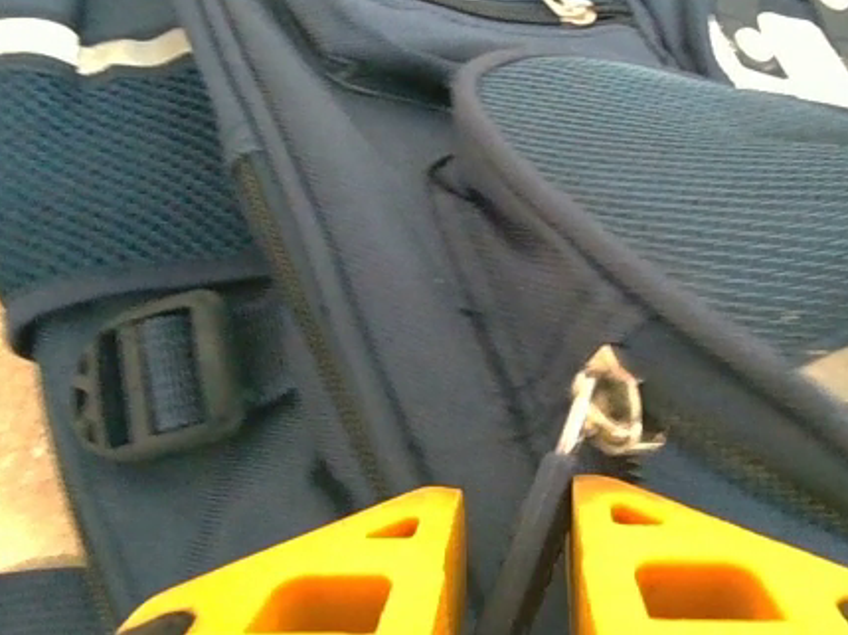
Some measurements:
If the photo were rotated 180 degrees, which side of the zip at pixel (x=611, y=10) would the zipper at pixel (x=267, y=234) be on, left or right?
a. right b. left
a
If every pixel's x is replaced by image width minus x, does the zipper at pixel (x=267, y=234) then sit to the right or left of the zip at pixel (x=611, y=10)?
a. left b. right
b
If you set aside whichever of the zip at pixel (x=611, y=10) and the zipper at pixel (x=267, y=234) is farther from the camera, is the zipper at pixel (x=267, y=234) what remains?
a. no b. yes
b
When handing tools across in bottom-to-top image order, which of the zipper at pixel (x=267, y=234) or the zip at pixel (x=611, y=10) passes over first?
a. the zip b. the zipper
b
